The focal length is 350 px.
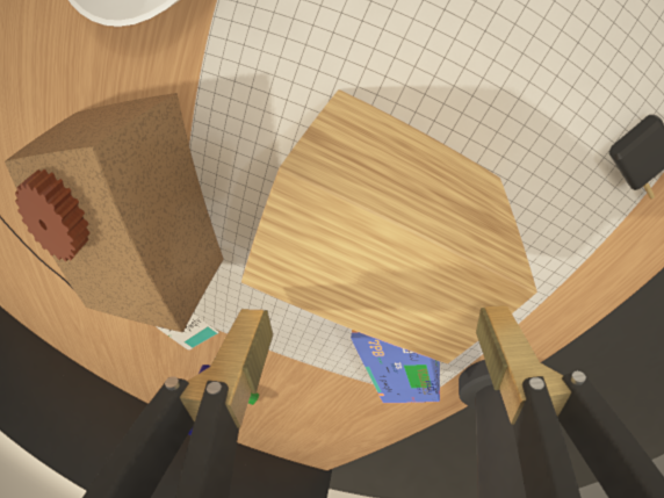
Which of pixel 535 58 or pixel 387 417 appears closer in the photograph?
pixel 535 58

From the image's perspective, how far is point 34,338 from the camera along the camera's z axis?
60.4 cm

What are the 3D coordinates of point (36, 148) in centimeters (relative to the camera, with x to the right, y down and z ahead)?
(-18.3, -5.9, 15.8)

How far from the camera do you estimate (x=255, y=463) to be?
2.147 feet

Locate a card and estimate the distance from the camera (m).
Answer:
(192,333), 0.373 m

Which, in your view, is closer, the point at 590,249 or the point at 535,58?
the point at 535,58

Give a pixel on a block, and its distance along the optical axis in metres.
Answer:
(388, 233), 0.113 metres

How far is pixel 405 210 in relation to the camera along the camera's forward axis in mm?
116

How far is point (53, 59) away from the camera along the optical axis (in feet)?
0.602

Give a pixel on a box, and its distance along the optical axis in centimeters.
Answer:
(398, 370), 25.7 centimeters

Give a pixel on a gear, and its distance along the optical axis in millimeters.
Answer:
(56, 211), 148 millimeters

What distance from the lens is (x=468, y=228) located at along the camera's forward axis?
0.414ft

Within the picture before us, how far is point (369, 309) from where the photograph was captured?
139 millimetres

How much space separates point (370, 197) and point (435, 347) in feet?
0.256

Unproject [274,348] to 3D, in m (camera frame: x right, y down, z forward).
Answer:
(-0.061, 0.102, 0.352)

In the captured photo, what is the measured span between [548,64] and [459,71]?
4.7cm

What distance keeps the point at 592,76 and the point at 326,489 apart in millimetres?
837

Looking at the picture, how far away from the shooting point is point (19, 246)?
0.370 m

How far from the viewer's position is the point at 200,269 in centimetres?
24.1

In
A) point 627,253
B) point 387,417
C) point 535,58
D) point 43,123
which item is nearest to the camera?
point 535,58

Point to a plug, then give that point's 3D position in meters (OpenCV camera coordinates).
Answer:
(644, 153), at (0.168, -0.052, 0.132)

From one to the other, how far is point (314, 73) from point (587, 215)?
0.187 meters
